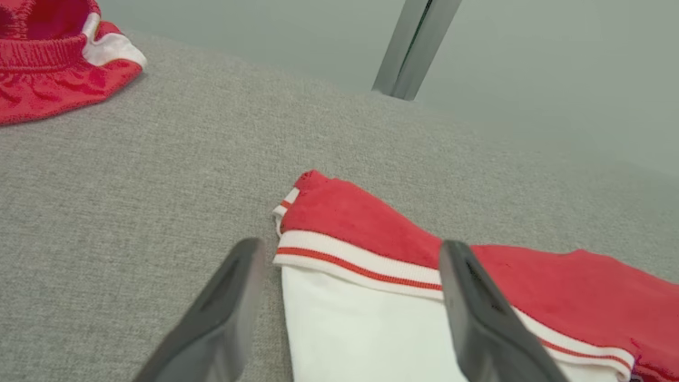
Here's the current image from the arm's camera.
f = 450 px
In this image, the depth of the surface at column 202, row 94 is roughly 30.5 centimetres.
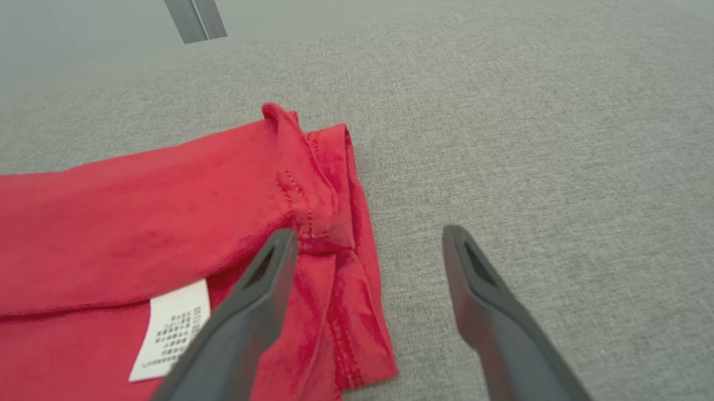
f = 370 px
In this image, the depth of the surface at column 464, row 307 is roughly 8.4 centimetres.
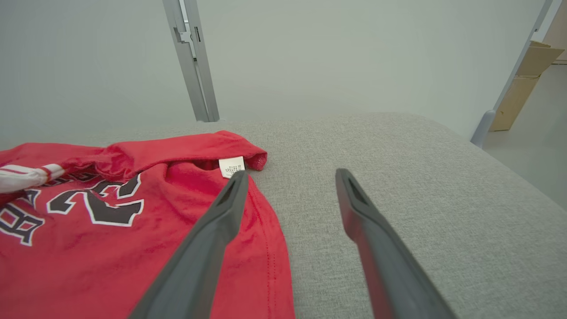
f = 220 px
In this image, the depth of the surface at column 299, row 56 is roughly 61.9 centimetres.
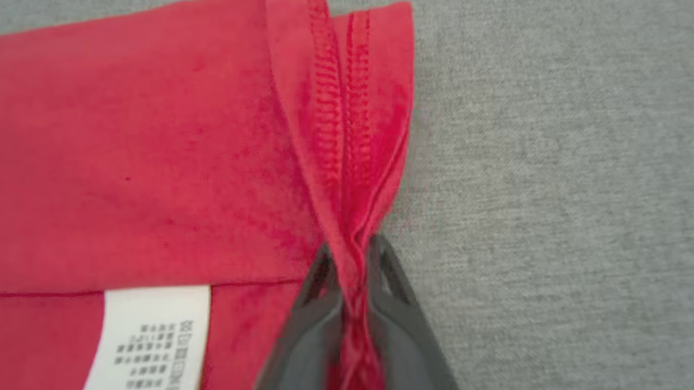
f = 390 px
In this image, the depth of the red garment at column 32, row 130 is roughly 10.4 centimetres.
